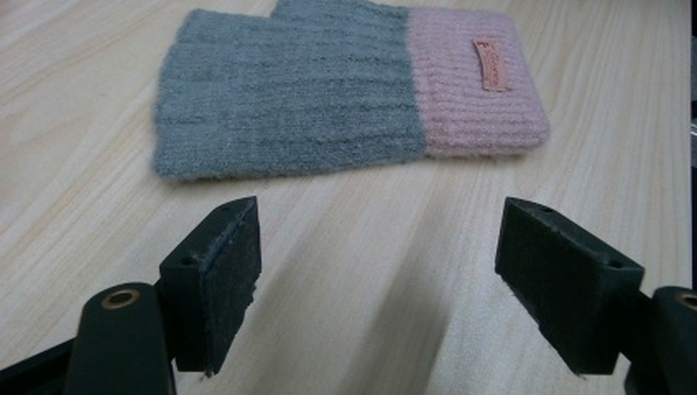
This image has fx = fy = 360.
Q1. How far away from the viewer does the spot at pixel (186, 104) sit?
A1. 5.6 inches

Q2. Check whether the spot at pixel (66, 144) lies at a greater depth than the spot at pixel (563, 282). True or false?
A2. true

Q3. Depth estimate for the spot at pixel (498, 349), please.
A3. 4.5 inches

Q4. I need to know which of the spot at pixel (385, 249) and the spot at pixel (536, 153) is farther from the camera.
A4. the spot at pixel (536, 153)

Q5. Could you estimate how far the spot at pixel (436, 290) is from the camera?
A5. 4.8 inches

